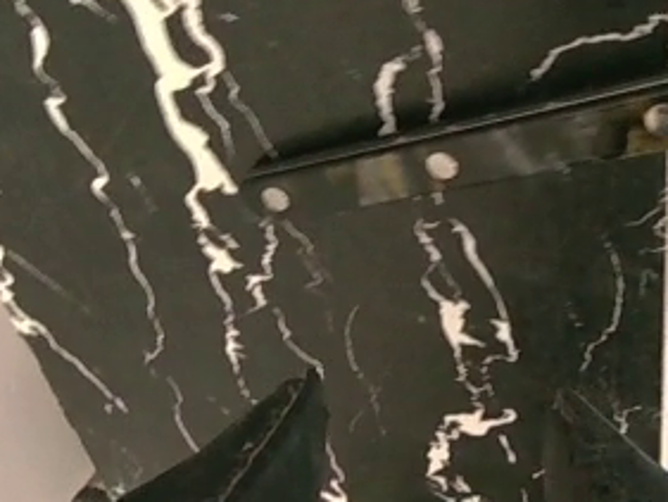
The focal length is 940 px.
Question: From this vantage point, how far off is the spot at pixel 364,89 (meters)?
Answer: About 0.192 m.

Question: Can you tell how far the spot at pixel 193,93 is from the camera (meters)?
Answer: Roughly 0.214 m from the viewpoint.

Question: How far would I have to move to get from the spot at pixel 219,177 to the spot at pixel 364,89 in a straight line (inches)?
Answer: Around 2.1 in, point to point.

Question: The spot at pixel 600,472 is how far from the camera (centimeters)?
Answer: About 9.8 cm.

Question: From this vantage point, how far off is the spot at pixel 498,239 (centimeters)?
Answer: Looks like 20.3 cm.

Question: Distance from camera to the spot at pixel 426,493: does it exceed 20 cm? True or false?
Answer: True.

